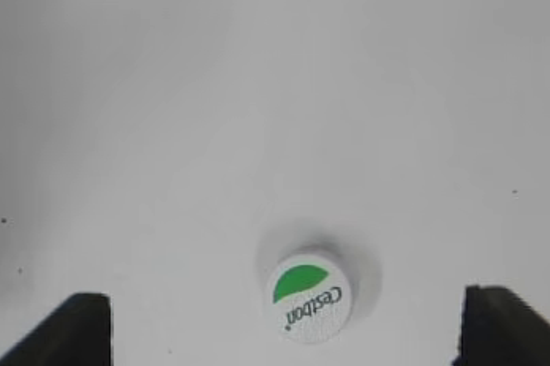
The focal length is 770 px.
(1) Is the cap @ [307, 294] at a distance of less than 60 millimeters from the tips of the gripper fingers?
[A] Yes [B] No
Solution: B
